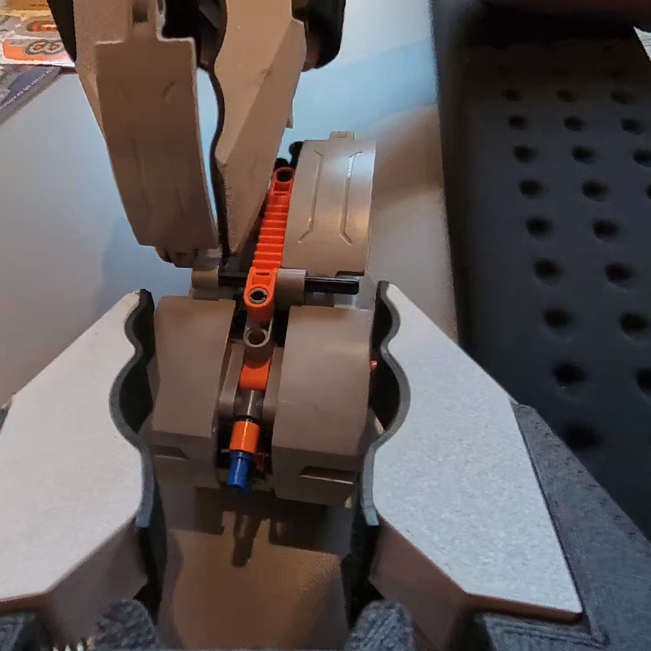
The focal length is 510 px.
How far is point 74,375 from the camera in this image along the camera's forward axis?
0.094 metres

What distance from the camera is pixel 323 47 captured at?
0.170 metres

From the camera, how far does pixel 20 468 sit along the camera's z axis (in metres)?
0.074

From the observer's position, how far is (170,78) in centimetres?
11.5

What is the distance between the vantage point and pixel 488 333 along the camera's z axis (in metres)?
0.184

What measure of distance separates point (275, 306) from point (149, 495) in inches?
2.94

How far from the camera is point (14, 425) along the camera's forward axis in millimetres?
81

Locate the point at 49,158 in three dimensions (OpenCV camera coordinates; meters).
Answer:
(-0.159, -0.095, 0.276)

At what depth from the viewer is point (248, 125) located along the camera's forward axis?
0.458 feet

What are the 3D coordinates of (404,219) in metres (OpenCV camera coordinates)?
(0.034, -0.048, 0.242)

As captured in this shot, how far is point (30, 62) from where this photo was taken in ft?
1.080

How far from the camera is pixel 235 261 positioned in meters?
0.152

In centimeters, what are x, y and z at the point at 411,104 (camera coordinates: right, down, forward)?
(4.4, -12.1, 29.2)
